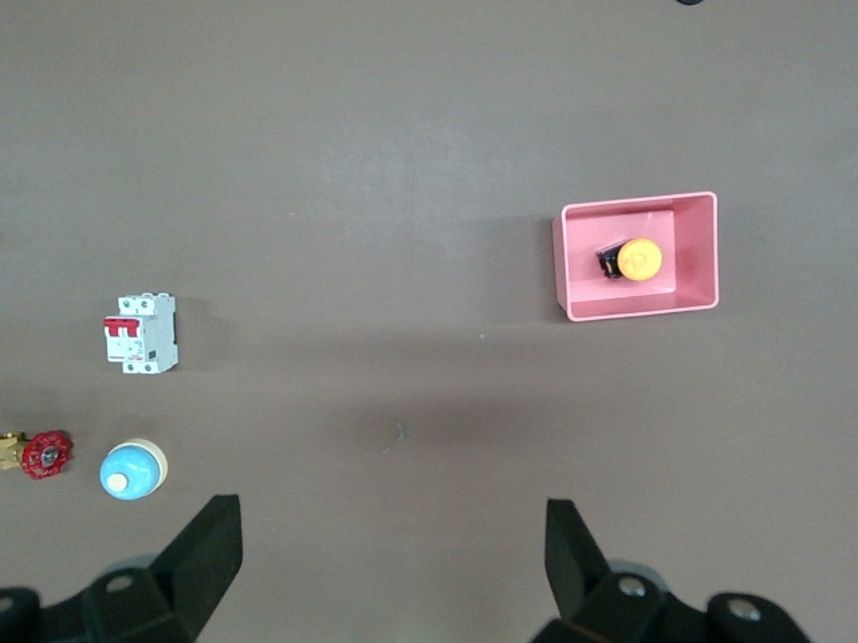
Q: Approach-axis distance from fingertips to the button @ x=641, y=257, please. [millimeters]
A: 315 mm
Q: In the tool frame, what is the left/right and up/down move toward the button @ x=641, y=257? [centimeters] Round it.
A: Right 20 cm, up 8 cm
